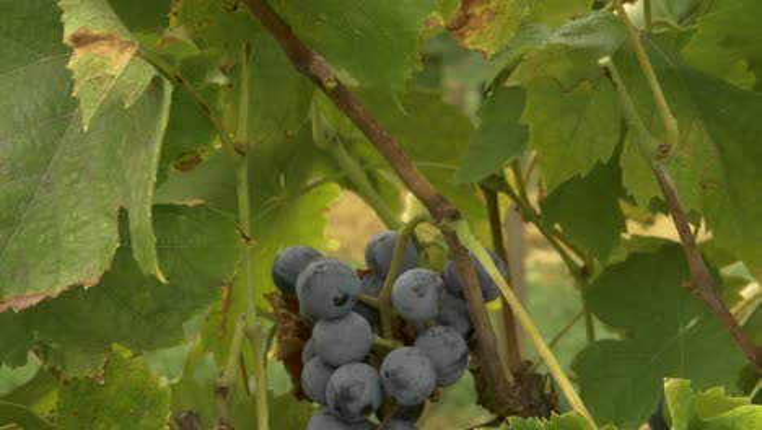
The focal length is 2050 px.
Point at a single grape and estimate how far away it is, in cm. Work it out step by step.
Location: (328, 289)
Opposite edges: (297, 292), (359, 284)
Span in pixels = sqrt((359 - 297)**2 + (292 - 284)**2) = 63 px
True span ~ 1.5 cm
Depth = focal length * true span / span in pixels = 2050 * 1.5 / 63 = 48.8 cm
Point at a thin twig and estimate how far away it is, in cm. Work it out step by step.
Location: (505, 308)
Opposite edges: (489, 188), (516, 373)
Span in pixels = sqrt((516 - 489)**2 + (373 - 188)**2) = 187 px
True span ~ 5.2 cm
Depth = focal length * true span / span in pixels = 2050 * 5.2 / 187 = 57.0 cm
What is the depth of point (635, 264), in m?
0.570
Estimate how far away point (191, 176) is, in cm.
55.5
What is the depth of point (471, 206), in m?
0.603
